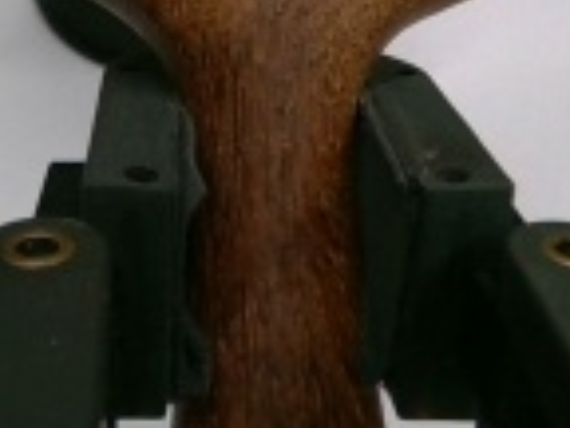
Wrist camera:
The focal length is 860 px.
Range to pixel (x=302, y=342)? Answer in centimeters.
It's roughly 7.9 centimeters from the lens.
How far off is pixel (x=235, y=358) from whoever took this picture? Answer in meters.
0.079 meters.
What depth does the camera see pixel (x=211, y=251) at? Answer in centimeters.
Looks like 8.1 centimeters.
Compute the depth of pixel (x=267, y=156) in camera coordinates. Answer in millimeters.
I'd say 80 millimeters.
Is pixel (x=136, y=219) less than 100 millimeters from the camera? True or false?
True
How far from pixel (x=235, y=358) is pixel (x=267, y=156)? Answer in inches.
I get 0.7 inches.
